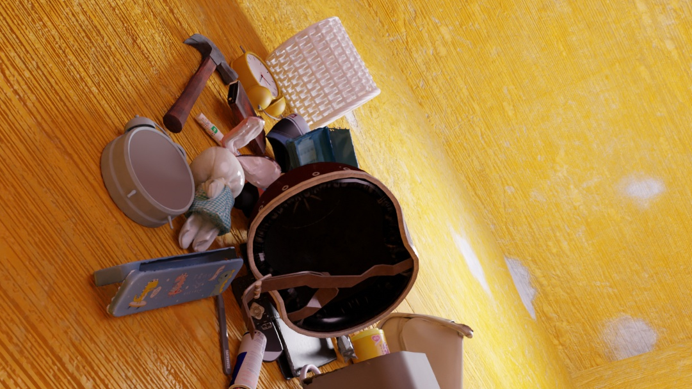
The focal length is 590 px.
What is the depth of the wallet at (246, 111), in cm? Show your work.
Endpoints: (229, 84), (264, 155)
Physical span: about 13.9 cm
Span in the image = sqrt((264 - 229)^2 + (155 - 84)^2) = 79 px
Distance = focal length * physical span / span in the image = 590 * 13.9 / 79 = 103.8 cm
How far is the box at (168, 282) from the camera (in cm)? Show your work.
Endpoints: (96, 285), (237, 254)
Physical span: about 16.6 cm
Span in the image = sqrt((237 - 96)^2 + (285 - 254)^2) = 144 px
Distance = focal length * physical span / span in the image = 590 * 16.6 / 144 = 68.0 cm
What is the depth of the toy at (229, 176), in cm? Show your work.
Endpoints: (260, 117), (181, 248)
Physical span: about 21.1 cm
Span in the image = sqrt((260 - 181)^2 + (248 - 117)^2) = 153 px
Distance = focal length * physical span / span in the image = 590 * 21.1 / 153 = 81.4 cm
